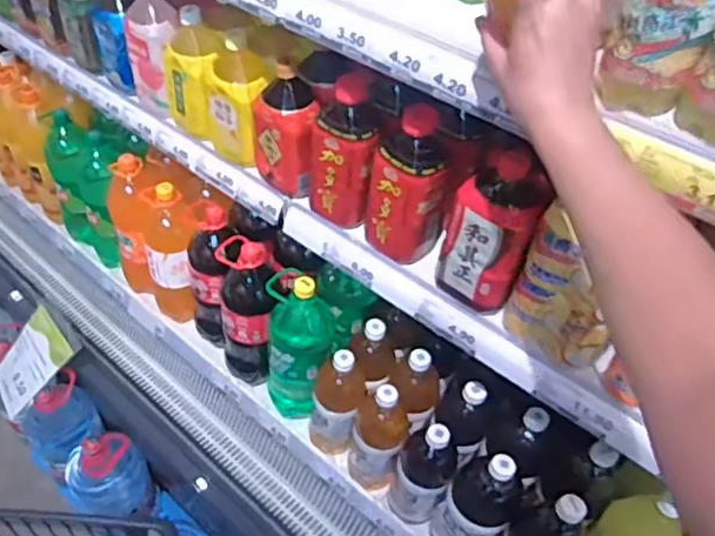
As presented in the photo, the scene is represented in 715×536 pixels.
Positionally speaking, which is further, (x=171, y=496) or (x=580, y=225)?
(x=171, y=496)

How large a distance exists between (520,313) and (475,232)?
115 mm

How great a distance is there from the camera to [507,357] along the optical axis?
33.67 inches

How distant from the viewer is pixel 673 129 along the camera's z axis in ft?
1.927

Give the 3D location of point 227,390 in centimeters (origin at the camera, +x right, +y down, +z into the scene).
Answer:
(-24.8, 23.2, 122.1)

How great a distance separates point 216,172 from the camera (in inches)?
40.71

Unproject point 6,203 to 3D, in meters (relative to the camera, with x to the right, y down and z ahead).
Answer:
(-0.877, -0.162, 1.538)

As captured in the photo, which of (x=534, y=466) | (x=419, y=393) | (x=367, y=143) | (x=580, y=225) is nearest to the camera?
(x=580, y=225)

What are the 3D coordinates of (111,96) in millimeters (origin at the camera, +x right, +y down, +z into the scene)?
(-437, -303, 1127)

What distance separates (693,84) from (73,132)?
1053mm

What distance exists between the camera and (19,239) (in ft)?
5.000

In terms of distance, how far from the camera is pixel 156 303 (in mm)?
1283

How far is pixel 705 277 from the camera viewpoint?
429mm

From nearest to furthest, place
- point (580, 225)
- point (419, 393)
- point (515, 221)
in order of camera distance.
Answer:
point (580, 225) < point (515, 221) < point (419, 393)

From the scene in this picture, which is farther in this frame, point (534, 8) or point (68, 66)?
point (68, 66)

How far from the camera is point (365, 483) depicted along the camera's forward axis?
43.75 inches

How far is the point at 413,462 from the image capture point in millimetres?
983

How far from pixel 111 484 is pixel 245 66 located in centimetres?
84.5

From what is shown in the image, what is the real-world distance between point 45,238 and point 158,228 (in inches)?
20.31

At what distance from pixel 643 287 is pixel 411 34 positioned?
0.357 metres

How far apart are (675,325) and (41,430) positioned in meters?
1.223

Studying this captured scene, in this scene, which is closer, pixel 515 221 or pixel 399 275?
pixel 515 221

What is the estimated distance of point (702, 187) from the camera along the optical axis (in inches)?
22.87
